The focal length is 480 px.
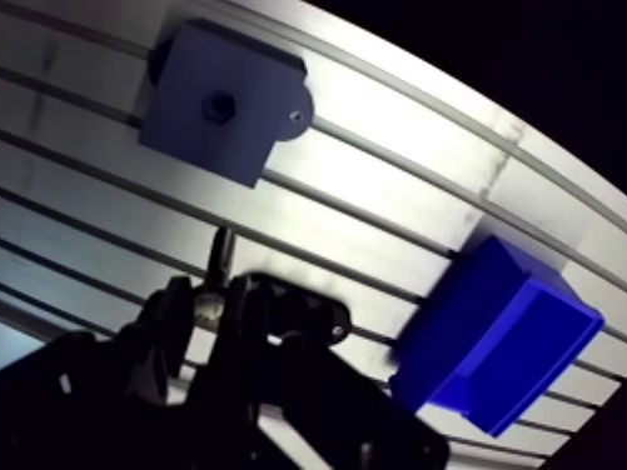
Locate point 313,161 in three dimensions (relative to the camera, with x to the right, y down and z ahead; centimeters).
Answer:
(0.0, -5.3, 34.5)

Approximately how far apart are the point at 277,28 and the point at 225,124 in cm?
9.5

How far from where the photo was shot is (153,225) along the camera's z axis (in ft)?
1.187

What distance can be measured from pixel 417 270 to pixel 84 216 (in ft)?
0.905

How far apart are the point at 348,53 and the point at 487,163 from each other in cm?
13.5

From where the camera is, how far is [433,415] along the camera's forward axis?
47.8 centimetres

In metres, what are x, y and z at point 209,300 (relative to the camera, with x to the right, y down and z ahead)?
(-0.038, 0.024, 0.173)

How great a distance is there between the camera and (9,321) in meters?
0.387

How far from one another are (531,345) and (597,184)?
15.5cm

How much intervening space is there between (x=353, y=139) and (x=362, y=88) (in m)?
0.040

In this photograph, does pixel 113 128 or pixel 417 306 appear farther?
pixel 417 306

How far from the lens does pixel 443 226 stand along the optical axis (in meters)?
0.373

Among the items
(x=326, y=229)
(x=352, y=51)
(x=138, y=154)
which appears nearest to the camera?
(x=352, y=51)

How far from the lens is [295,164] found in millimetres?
345

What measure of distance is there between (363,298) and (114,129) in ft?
0.792

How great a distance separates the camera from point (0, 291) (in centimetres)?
38.5

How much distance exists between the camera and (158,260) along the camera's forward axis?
1.239 feet

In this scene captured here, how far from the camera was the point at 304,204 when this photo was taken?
36.0cm

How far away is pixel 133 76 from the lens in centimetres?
30.9

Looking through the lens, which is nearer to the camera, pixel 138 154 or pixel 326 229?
pixel 138 154

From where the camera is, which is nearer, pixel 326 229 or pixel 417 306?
pixel 326 229

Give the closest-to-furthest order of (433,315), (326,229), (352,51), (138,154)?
(352,51) < (138,154) < (326,229) < (433,315)

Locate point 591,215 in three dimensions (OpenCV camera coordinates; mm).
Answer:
(246, -19, 374)
